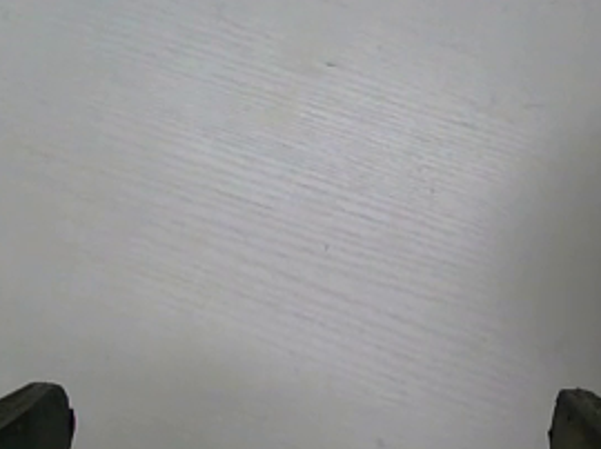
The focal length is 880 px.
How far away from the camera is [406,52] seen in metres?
0.42

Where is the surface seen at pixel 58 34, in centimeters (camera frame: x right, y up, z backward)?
(-10.7, 8.4, -40.2)

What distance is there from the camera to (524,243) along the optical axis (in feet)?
1.36

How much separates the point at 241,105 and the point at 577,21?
0.17 meters

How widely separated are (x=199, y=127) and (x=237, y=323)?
0.09 m

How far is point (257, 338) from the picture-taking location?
39.3 cm

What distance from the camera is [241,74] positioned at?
1.343 feet

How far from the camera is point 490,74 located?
1.389ft

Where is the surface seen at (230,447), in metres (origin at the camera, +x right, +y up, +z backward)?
(-0.031, -0.100, -0.385)

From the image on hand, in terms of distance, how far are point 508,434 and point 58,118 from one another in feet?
0.82

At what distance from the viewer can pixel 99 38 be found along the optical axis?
1.325 ft

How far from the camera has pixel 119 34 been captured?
1.329 ft

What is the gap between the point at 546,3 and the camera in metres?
0.43

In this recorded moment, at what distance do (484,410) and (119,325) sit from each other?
17.1cm

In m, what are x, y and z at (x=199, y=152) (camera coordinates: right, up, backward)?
(-0.045, 0.032, -0.402)

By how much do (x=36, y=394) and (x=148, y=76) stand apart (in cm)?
28.0

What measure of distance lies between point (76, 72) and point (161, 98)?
39mm

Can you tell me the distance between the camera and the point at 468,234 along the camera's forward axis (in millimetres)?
411
